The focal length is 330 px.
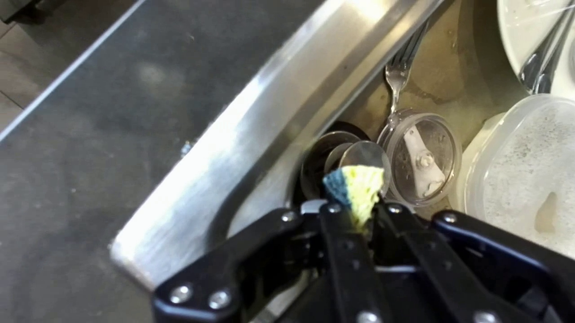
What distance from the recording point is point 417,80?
29.8 cm

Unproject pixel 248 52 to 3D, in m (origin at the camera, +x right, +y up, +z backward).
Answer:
(-0.016, 0.043, -0.128)

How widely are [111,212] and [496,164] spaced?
27.3 centimetres

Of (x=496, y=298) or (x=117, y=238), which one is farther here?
(x=117, y=238)

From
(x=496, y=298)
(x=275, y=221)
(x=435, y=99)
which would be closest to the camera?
(x=496, y=298)

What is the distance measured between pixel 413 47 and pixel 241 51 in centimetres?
21.2

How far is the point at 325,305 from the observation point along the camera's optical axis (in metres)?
0.08

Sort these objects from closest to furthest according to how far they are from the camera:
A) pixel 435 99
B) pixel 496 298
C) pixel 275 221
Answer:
pixel 496 298 → pixel 275 221 → pixel 435 99

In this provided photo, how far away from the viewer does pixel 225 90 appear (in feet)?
0.42

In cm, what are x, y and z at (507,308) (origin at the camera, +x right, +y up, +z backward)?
(4.8, -3.2, -7.3)

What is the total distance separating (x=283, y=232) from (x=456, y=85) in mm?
273

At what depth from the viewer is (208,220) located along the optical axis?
126 mm

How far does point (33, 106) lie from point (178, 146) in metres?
0.05

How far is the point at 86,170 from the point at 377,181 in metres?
0.12

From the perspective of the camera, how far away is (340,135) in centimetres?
26.8

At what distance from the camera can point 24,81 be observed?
0.84 metres

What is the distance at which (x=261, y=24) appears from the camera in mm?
129

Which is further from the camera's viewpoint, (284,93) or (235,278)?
(284,93)

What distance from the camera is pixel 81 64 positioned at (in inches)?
4.56

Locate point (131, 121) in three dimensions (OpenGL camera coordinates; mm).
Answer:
(-58, 15, -121)

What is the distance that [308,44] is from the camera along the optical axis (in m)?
0.13

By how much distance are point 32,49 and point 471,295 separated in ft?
3.53
